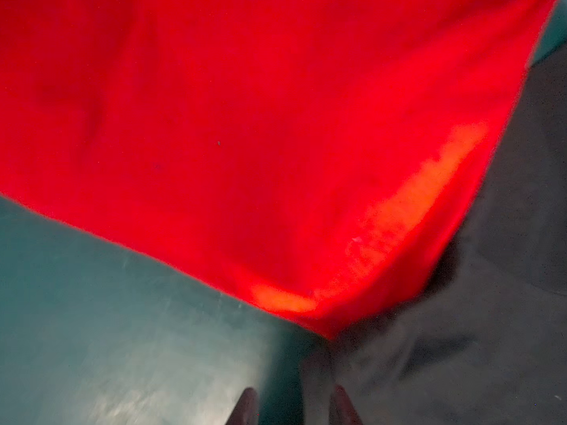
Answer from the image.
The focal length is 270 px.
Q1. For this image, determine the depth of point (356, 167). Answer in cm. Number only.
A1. 12.8

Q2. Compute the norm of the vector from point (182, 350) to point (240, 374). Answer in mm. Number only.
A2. 36

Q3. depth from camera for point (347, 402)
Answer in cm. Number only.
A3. 7.7

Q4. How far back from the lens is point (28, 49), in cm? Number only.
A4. 10.2

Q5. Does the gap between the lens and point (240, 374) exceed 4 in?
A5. Yep.

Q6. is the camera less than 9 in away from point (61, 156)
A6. Yep.

